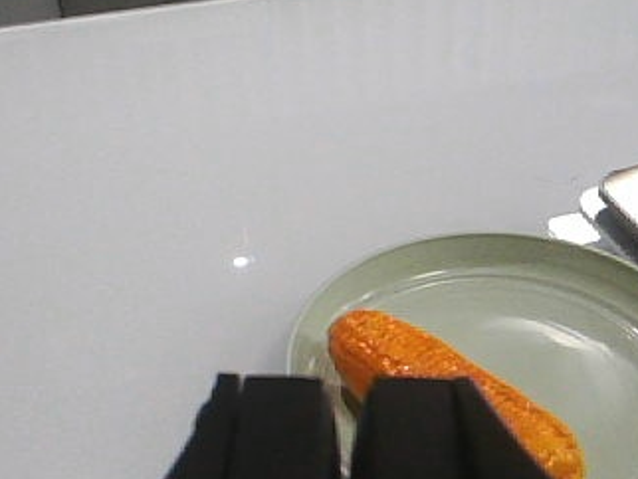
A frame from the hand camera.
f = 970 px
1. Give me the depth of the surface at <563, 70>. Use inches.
Looks like 29.5in.
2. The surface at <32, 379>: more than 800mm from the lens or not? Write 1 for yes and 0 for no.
0
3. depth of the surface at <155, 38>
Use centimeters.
83.7cm.
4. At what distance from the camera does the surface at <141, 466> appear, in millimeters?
Approximately 433mm.
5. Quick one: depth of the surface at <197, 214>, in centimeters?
Around 60.2cm.
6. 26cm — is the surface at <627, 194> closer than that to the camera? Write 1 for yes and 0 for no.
0
